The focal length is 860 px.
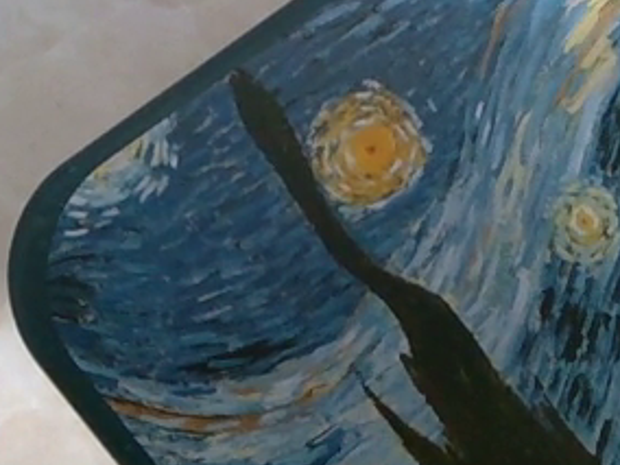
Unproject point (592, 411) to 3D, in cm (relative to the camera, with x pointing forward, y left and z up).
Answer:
(13.1, -4.3, -2.7)

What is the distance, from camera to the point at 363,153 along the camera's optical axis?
0.401 feet

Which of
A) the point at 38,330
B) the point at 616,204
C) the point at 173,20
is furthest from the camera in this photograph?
the point at 173,20

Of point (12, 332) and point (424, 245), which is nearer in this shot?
point (424, 245)

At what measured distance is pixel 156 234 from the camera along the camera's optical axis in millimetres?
115

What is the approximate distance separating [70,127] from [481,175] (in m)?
0.074

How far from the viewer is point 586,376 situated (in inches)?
5.14

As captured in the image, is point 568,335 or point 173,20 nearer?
point 568,335

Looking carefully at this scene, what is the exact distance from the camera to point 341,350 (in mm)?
121

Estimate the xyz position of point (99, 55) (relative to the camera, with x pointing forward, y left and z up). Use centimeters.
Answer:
(15.6, 3.8, 3.2)

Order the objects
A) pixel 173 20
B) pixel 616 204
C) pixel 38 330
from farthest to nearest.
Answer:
pixel 173 20, pixel 616 204, pixel 38 330

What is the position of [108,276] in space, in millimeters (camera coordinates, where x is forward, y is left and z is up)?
(113, 27, -6)

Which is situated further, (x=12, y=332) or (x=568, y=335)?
(x=12, y=332)

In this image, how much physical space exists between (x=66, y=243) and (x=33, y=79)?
0.174ft

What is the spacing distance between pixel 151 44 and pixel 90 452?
76 millimetres

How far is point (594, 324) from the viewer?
131mm

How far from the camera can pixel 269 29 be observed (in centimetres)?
12.0

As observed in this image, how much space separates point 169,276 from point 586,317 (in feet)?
0.206

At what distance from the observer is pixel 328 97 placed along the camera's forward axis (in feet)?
0.398

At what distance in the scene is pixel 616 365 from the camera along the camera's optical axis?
0.132m

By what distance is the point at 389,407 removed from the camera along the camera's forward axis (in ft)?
0.402

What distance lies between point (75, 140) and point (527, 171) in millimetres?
79

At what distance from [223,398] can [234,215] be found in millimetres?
25
